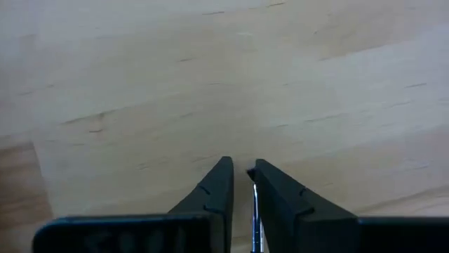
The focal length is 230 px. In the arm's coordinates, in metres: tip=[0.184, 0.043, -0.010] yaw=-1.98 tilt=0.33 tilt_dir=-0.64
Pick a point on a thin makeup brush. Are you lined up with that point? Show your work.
Thin makeup brush: pixel (254, 206)
Spot straight below the gripper: (247, 168)
Offset right in the image ≈ 0.001 m
Offset up in the image ≈ -0.016 m
Image right, in the arm's axes = (cos(yaw), sin(yaw)) = (cos(-1.98), sin(-1.98)) = (-0.398, -0.917)
Image up, in the arm's axes = (-sin(yaw), cos(yaw)) = (0.917, -0.398)
Move = offset right × image right + offset up × image up = 0.001 × (-0.398, -0.917) + (-0.016) × (0.917, -0.398) = (-0.015, 0.005) m
Goal = tip + move = (0.184, 0.043) + (-0.015, 0.005) = (0.169, 0.048) m
Length of the move = √((-0.015)² + 0.005²) = 0.016 m
Lined up (within 0.02 m)? 0.016 < 0.02, so yes
